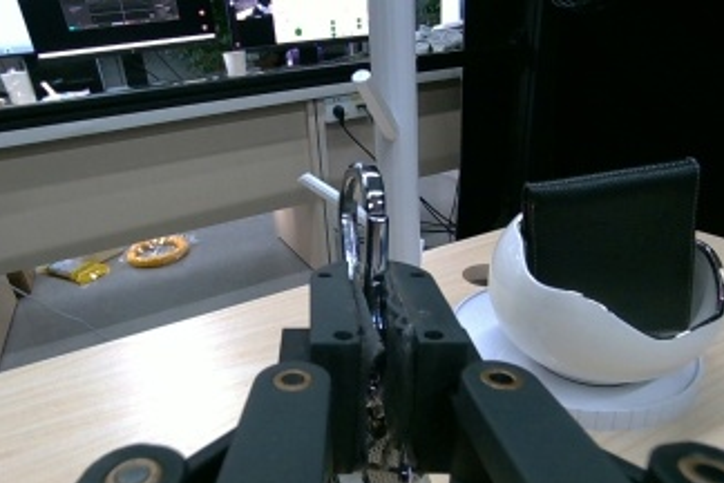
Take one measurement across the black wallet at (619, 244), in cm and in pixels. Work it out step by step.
True size ≈ 10.0 cm
Edges: (523, 239), (692, 249)
Size in pixels = √((692 - 523)² + (249 - 239)²) = 169 px
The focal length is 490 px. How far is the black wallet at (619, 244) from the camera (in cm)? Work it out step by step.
Depth = focal length · true size / size in pixels = 490 · 10.0 / 169 = 29.0 cm
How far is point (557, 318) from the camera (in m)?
0.274
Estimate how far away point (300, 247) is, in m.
2.068
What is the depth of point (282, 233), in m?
2.253
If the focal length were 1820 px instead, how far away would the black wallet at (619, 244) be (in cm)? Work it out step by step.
Depth = focal length · true size / size in pixels = 1820 · 10.0 / 169 = 107.7 cm
